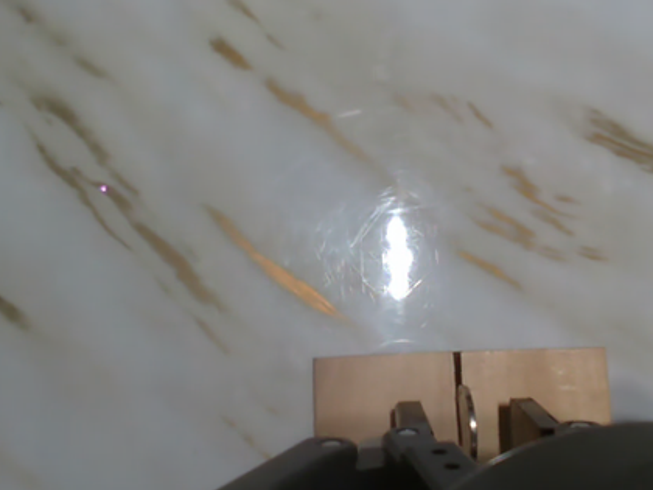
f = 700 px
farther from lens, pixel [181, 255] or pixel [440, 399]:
pixel [181, 255]
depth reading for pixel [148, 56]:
29.8 centimetres
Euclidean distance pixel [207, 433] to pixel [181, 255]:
7.0 centimetres
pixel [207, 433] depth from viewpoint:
27.2 centimetres
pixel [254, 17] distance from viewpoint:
30.0 centimetres
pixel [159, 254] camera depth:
28.4 centimetres
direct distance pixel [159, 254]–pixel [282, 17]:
11.2 centimetres
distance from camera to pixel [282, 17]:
29.9 centimetres
